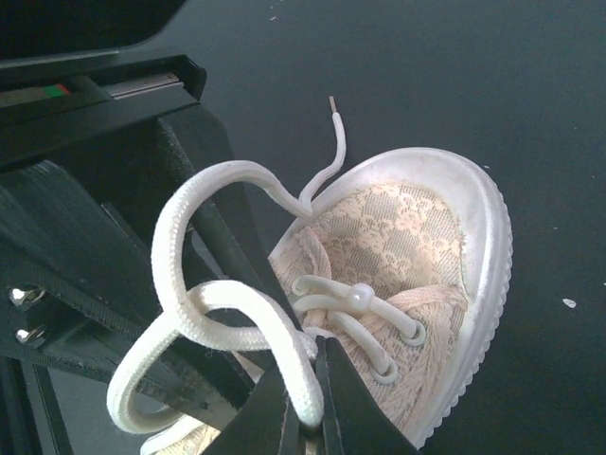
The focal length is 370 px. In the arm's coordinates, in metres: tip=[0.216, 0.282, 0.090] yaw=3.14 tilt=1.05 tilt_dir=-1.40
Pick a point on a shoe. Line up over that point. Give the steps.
Shoe: pixel (392, 265)
Spot straight below the gripper: (309, 357)
Error right in the image ≈ 0.022 m
Error up in the image ≈ 0.046 m
Image right, in the arm's axes = (cos(yaw), sin(yaw)) = (cos(3.14), sin(3.14)) = (-1.000, 0.002)
Image up, in the arm's axes = (-sin(yaw), cos(yaw)) = (-0.002, -1.000)
Move = error right × image right + error up × image up = 0.022 × (-1.000, 0.002) + 0.046 × (-0.002, -1.000) = (-0.022, -0.046) m
Goal = tip + move = (0.216, 0.282) + (-0.022, -0.046) = (0.194, 0.236) m
Length of the move = √((-0.022)² + (-0.046)²) = 0.051 m
Lined up before moving (within 0.02 m)? 0.051 ≥ 0.02, so no
